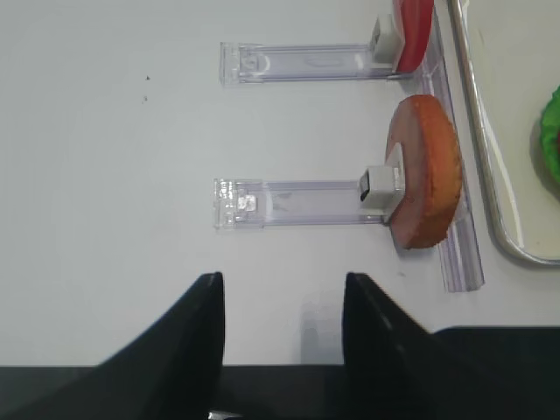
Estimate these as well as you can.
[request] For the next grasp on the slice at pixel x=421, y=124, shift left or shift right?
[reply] right
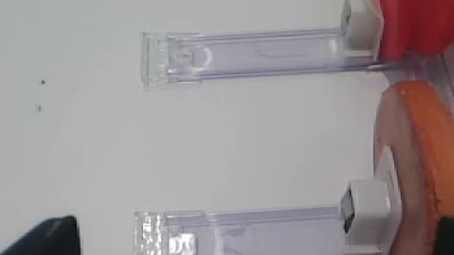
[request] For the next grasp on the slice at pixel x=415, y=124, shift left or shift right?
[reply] right
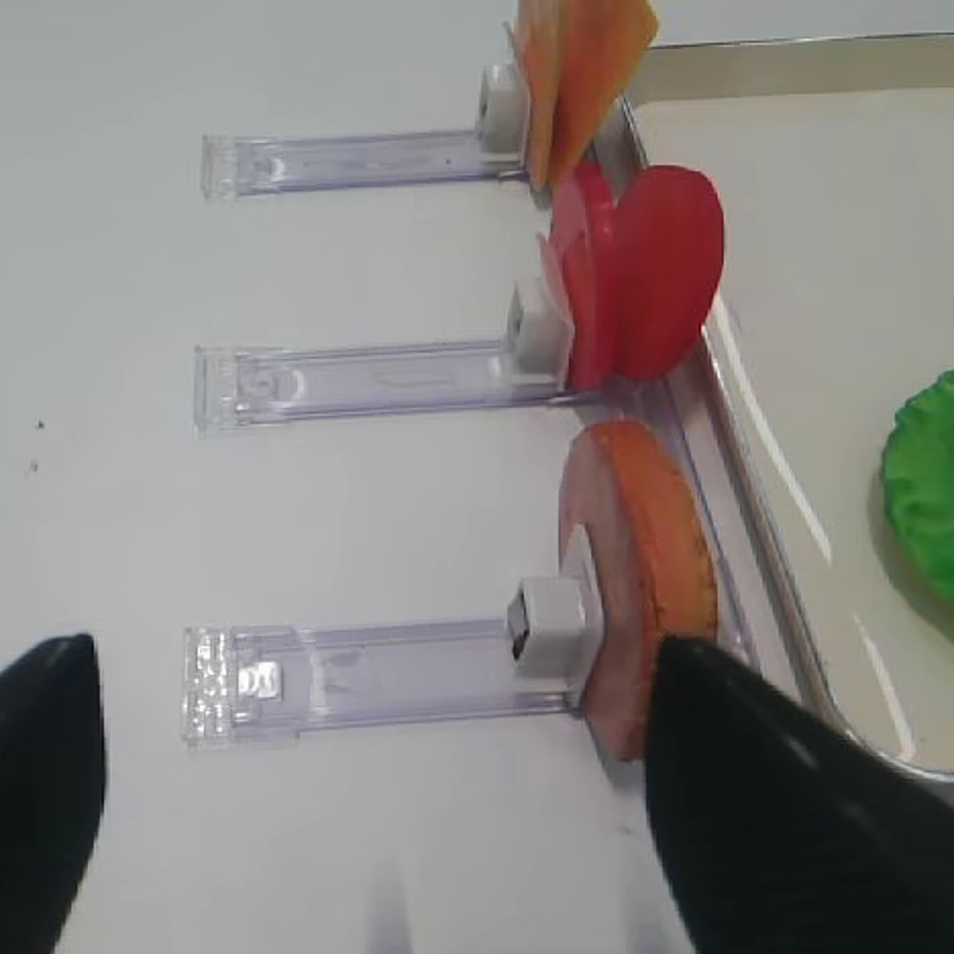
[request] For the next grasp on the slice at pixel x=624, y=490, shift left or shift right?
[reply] right
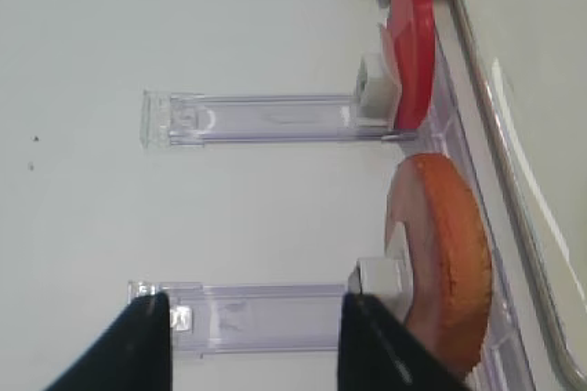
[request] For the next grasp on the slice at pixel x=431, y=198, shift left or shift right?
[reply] right
